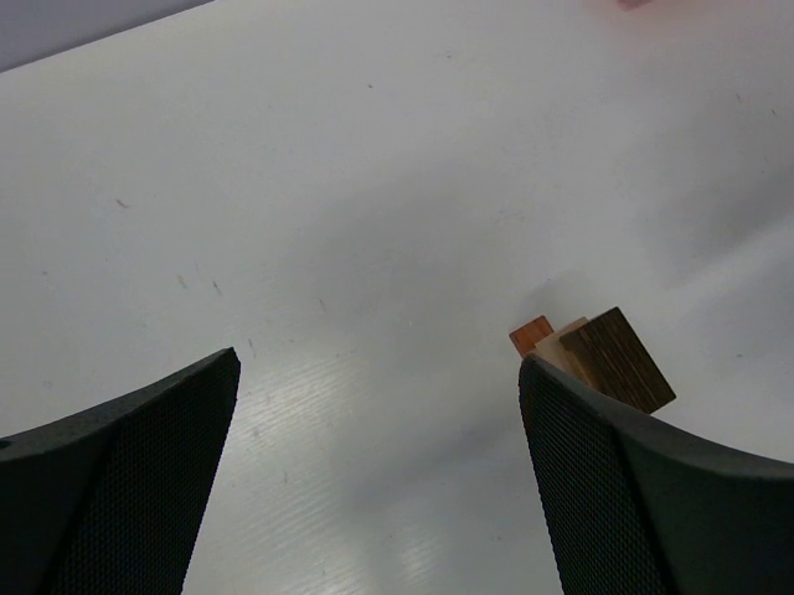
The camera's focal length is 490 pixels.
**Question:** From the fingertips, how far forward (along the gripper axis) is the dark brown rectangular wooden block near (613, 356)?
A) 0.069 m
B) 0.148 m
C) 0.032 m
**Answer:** A

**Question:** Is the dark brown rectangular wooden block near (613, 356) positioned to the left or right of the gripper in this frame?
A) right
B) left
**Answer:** A

